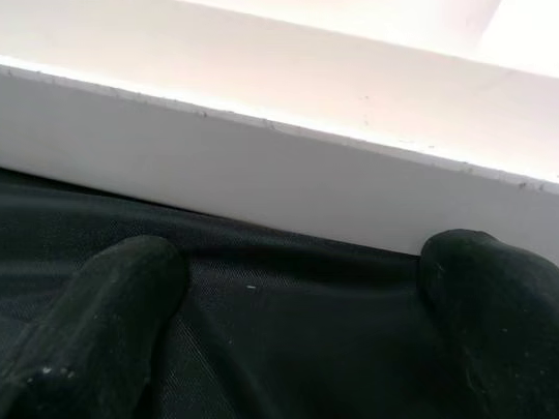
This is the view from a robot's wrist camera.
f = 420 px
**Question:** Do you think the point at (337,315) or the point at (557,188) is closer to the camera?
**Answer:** the point at (557,188)

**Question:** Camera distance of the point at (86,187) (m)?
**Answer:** about 0.107 meters

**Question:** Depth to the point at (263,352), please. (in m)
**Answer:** about 0.090 meters

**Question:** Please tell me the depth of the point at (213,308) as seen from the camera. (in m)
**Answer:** about 0.095 meters

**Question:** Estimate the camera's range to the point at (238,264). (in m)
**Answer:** about 0.100 meters

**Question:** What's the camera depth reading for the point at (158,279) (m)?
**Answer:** about 0.081 meters

